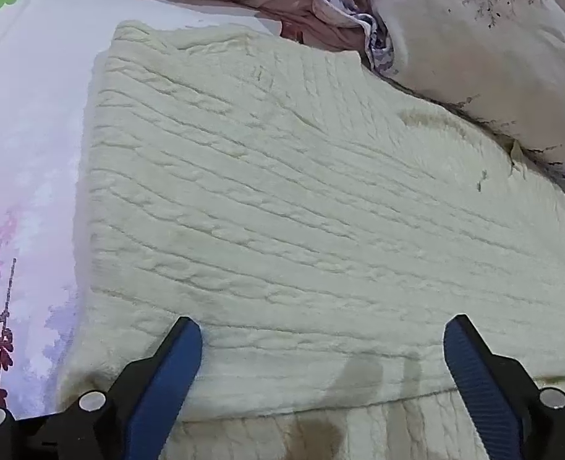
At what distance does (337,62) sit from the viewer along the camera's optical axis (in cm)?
24.4

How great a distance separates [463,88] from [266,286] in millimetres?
240

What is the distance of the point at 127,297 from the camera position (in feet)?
0.368

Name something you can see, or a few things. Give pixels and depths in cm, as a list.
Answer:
- pink quilt (542, 7): 19.6 cm

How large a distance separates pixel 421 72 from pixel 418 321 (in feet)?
0.654

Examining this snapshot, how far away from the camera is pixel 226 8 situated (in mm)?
234

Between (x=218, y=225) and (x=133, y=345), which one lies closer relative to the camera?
(x=133, y=345)

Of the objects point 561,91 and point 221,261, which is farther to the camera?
point 561,91

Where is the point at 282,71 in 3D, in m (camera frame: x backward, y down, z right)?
(-0.215, -0.095, -0.002)

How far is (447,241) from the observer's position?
0.657 ft

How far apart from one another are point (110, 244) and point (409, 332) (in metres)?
0.125

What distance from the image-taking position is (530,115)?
0.271 m

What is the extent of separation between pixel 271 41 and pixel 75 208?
0.164 meters

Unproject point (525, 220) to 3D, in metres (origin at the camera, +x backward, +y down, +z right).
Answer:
(-0.263, -0.007, 0.196)

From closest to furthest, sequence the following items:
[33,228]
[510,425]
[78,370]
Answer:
[510,425] < [78,370] < [33,228]

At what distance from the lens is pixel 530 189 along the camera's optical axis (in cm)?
30.5

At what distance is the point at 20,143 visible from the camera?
5.17 inches

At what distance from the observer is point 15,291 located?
10.7 centimetres
